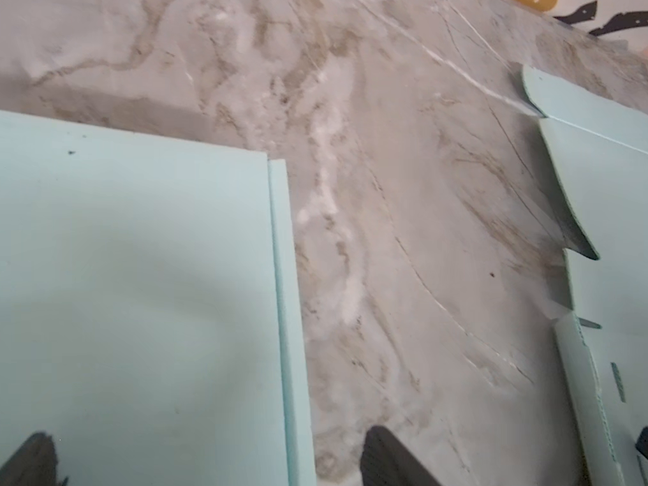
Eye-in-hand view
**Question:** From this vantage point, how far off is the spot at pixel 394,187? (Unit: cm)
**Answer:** 24.8 cm

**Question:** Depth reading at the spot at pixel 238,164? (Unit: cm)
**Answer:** 15.4 cm

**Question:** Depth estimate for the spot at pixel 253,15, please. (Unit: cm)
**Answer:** 22.5 cm

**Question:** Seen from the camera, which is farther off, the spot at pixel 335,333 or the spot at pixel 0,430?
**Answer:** the spot at pixel 335,333

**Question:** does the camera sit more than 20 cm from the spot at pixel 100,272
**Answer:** no

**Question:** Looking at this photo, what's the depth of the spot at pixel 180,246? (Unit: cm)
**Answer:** 13.3 cm

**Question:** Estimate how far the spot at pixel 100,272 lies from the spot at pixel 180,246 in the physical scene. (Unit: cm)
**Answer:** 2.7 cm

